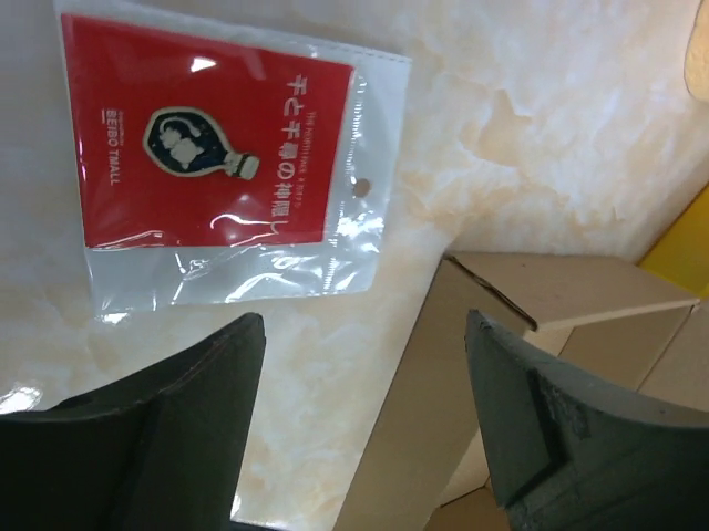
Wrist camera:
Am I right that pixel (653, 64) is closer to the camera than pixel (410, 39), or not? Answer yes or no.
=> no
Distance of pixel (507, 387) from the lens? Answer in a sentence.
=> The distance between the lens and pixel (507, 387) is 0.103 meters.
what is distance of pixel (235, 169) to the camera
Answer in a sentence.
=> Seen from the camera, pixel (235, 169) lies at a depth of 0.138 meters.
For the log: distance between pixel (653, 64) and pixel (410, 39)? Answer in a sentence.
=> The 3D distance between pixel (653, 64) and pixel (410, 39) comes to 0.163 meters.
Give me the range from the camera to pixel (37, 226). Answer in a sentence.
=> The camera is separated from pixel (37, 226) by 0.125 meters.
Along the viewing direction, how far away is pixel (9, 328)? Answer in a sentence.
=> The camera is separated from pixel (9, 328) by 0.135 meters.
